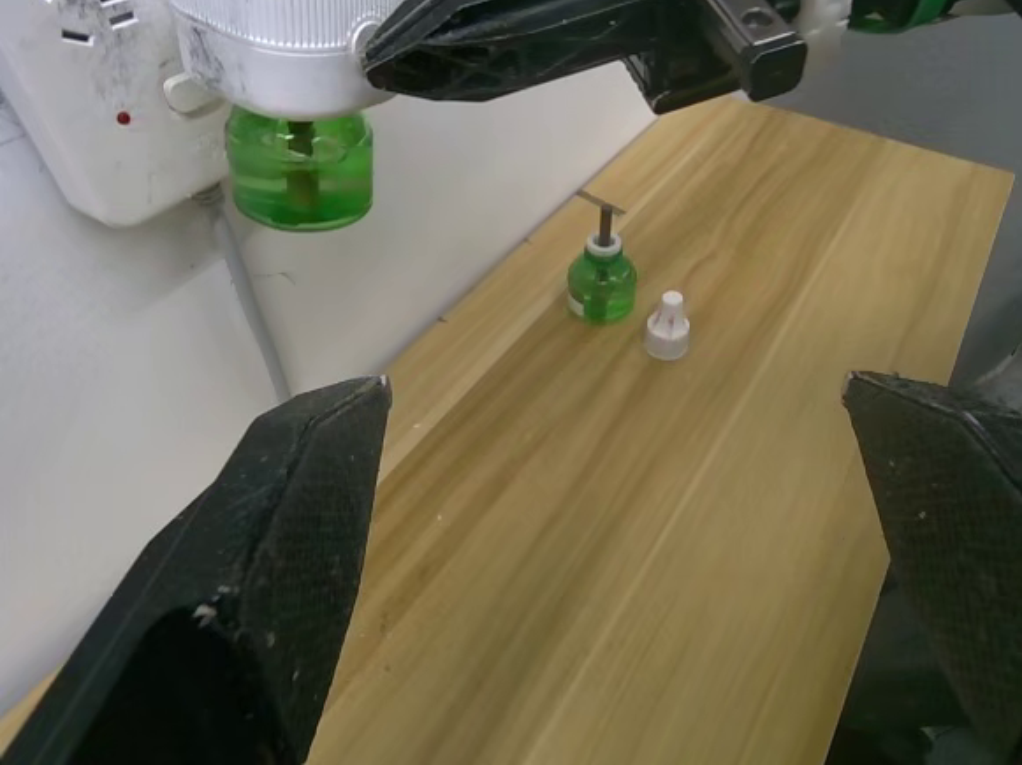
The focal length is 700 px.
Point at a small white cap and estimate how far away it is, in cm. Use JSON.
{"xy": [665, 329], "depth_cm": 43.5}
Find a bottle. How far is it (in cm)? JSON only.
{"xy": [299, 171], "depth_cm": 18.3}
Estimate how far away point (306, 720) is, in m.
0.069
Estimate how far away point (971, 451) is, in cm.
7.4
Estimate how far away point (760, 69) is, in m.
0.158
